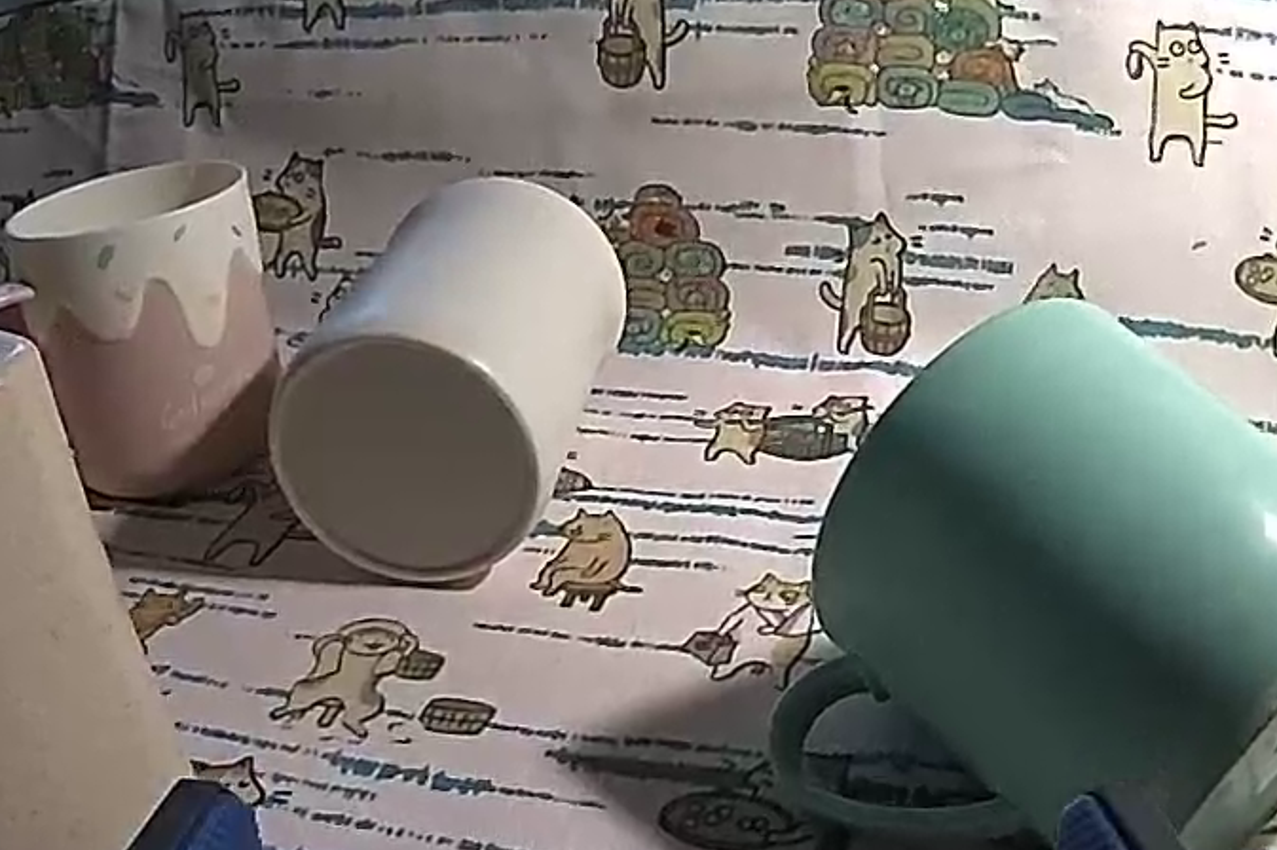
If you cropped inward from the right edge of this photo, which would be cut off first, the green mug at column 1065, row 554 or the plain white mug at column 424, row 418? the green mug
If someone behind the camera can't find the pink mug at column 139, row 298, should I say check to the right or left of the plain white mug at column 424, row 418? left
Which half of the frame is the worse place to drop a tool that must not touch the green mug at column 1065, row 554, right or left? right
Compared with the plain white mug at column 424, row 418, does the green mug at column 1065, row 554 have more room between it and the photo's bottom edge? no
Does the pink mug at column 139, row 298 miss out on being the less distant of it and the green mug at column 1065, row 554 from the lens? yes
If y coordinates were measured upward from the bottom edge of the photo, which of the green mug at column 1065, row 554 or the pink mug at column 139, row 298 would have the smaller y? the green mug
